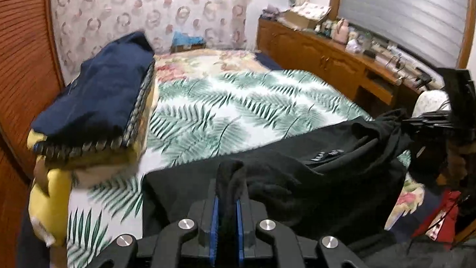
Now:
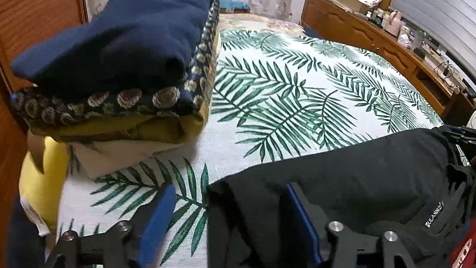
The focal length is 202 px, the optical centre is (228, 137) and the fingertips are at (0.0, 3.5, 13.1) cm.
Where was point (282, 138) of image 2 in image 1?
[186, 156]
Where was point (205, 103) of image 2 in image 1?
[138, 143]
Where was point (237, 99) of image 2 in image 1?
[164, 136]
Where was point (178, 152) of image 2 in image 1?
[128, 170]
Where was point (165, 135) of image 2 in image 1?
[122, 161]
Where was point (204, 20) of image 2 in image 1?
[135, 95]
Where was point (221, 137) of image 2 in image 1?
[151, 160]
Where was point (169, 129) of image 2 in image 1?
[123, 158]
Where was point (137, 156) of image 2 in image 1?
[109, 173]
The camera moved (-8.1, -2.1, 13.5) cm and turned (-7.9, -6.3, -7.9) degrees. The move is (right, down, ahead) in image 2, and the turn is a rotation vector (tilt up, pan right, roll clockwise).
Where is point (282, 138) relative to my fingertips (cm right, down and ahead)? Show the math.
In image 1: (186, 156)
Lens distortion: small
Without the rotation = (186, 156) rotated by (7.9, 6.3, 7.9) degrees = (209, 124)
Parallax in x = 209 - 282 = -73 px
Pixels from centre = 209 - 228 = -19 px
Depth = (focal length · move right - pixels from centre · move ahead) / parallax = (202 · (-8.1) - (-19) · 13.5) / (-73) = (-1636.2 - (-256.5)) / (-73) = -1379.7 / (-73) = 18.9 cm
Right of the camera = (x - centre x) · depth / focal length = (282 - 228) · 18.9 / 202 = 5.1 cm
Down from the camera = (y - centre y) · depth / focal length = (138 - 137) · 18.9 / 202 = 0.1 cm
From the fingertips = (right, down, depth) - fingertips = (5.1, 0.1, 18.9) - (0.0, 3.5, 13.1) = (5.1, -3.4, 5.8) cm
If I closed now, would that point be between the fingertips? no
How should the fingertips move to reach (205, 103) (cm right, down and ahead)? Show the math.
In image 1: (138, 143)
Lens distortion: too large to triangulate
Depth by eye ≈ 14.5 cm
Right of the camera = (x - centre x) · depth / focal length = (205 - 228) · 14.5 / 202 = -1.7 cm
Down from the camera = (y - centre y) · depth / focal length = (103 - 137) · 14.5 / 202 = -2.4 cm
From the fingertips = (right, down, depth) - fingertips = (-1.7, -2.4, 14.5) - (0.0, 3.5, 13.1) = (-1.7, -5.9, 1.4) cm
If I closed now, would that point be between the fingertips? no
